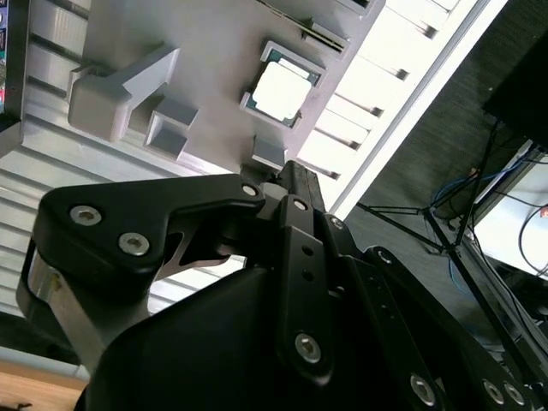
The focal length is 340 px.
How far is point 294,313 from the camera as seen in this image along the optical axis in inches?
2.75

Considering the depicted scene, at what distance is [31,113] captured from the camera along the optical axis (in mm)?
336

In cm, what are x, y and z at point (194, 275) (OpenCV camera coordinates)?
(-10.4, 9.6, 45.7)

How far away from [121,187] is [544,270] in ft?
5.861

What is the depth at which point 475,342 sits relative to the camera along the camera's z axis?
0.093 meters

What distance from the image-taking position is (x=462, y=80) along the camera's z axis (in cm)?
111.6

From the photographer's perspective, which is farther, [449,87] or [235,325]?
[449,87]

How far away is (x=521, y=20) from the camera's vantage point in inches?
39.87

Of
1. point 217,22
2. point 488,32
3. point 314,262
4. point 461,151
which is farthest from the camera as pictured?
point 461,151

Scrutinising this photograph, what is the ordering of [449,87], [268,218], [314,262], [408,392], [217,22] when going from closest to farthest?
[408,392], [314,262], [268,218], [217,22], [449,87]

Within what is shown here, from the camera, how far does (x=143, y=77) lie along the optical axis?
231 millimetres

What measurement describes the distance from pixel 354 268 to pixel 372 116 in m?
0.272

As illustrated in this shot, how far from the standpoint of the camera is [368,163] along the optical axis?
0.364 metres

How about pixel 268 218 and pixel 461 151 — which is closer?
pixel 268 218

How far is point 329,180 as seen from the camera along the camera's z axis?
37.7 centimetres

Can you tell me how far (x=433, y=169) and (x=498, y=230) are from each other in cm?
34.2

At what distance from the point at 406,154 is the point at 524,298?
40.33 inches

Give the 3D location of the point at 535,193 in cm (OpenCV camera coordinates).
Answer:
(93.4, -3.5, 119.3)

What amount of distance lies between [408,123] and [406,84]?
0.040 m

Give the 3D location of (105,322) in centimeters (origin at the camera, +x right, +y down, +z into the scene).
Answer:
(-3.3, 2.3, 6.6)

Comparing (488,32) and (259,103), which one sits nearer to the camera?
(259,103)

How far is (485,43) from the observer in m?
1.050

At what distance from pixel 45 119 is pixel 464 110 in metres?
1.249
